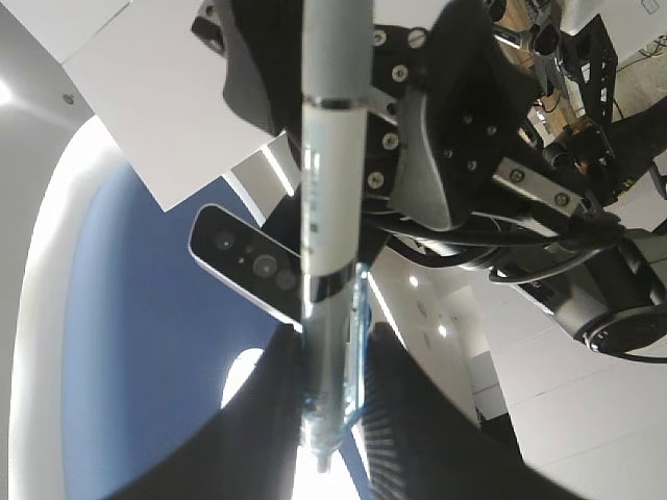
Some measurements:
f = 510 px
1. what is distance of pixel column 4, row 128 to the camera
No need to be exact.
~2.5 m.
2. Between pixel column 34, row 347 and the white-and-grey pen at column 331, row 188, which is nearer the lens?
The white-and-grey pen at column 331, row 188.
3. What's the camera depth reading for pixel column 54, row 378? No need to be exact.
~1.9 m.
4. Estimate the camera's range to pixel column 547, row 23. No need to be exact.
~1.4 m.
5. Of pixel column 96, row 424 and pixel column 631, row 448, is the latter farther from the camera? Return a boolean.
True
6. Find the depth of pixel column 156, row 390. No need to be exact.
~2.1 m.
